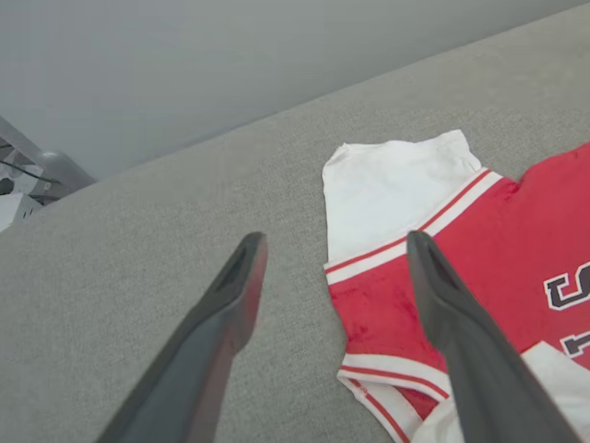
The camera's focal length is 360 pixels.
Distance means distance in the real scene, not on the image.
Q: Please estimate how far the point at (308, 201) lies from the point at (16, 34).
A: In the real scene, the point at (308, 201) and the point at (16, 34) are separated by 42.4 cm, point to point.
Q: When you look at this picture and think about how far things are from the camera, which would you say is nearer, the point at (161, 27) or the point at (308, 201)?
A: Comparing how far the point at (161, 27) and the point at (308, 201) are from the camera, the nearer is the point at (308, 201).
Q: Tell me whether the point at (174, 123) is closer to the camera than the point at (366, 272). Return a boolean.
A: False
